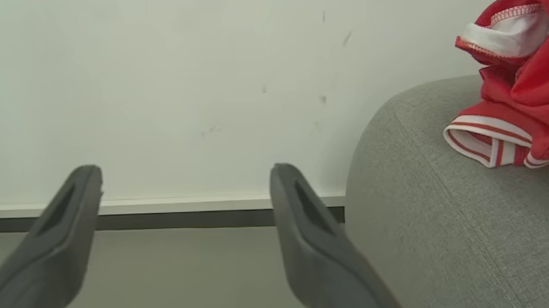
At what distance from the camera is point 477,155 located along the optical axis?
38.8 cm

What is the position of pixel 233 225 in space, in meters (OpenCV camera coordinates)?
(-0.079, 0.140, 0.813)

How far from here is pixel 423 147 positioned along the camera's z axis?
17.19 inches

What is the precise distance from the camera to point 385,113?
52.8 cm

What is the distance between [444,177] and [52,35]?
0.570m

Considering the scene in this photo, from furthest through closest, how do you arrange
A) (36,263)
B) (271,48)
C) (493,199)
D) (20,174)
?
1. (20,174)
2. (271,48)
3. (493,199)
4. (36,263)

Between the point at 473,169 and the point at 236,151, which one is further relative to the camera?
the point at 236,151

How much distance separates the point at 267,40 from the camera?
25.04 inches

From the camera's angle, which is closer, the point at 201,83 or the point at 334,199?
the point at 201,83

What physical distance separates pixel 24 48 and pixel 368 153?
1.766 feet

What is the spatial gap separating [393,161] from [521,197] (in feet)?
0.465

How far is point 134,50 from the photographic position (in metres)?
0.628

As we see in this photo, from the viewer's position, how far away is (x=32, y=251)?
0.249 ft

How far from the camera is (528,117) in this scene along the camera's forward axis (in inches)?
12.87

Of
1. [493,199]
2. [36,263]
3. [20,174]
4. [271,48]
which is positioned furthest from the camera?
[20,174]

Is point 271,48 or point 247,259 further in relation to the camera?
point 247,259

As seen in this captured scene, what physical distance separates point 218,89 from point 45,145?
33.4cm

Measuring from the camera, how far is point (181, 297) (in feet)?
2.225

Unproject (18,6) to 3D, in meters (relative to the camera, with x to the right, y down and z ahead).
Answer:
(-0.384, -0.226, 0.582)

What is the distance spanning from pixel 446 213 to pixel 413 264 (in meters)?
0.054

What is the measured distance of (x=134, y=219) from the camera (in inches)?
31.22

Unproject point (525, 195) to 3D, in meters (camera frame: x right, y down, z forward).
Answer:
(0.183, 0.031, 0.340)

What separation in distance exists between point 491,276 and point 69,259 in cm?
30.2
